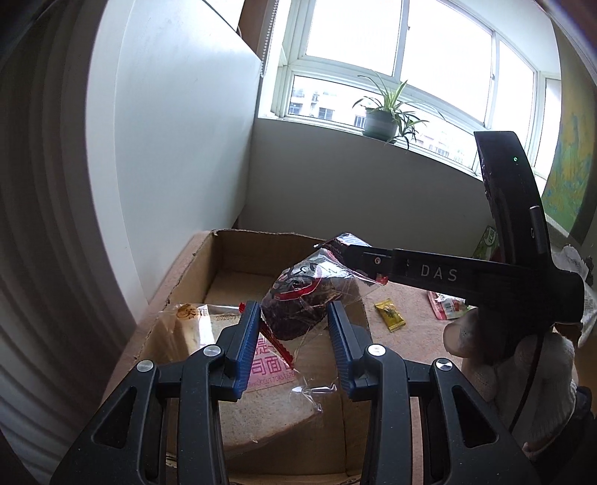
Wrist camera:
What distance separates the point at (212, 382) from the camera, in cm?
6.4 centimeters.
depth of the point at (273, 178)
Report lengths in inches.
30.5 inches.
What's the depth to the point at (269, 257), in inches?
11.8 inches.
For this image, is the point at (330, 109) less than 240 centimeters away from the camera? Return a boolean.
True
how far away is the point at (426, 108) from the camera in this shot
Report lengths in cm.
119.4 centimeters.
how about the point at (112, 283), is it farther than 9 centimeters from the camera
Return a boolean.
True
